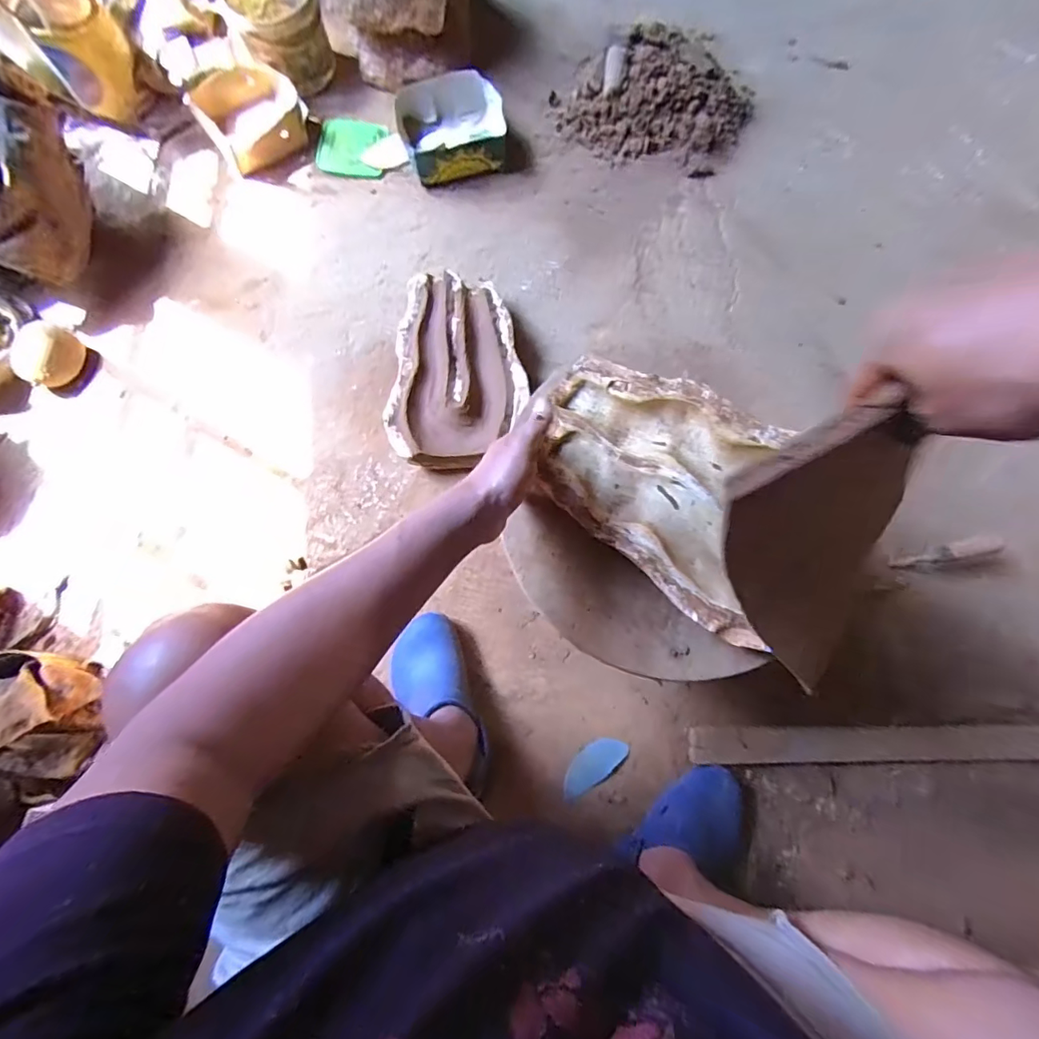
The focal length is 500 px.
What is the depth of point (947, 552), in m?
0.80
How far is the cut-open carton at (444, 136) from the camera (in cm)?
101.1
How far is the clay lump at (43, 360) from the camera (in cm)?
87.4
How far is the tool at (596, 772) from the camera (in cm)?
77.5
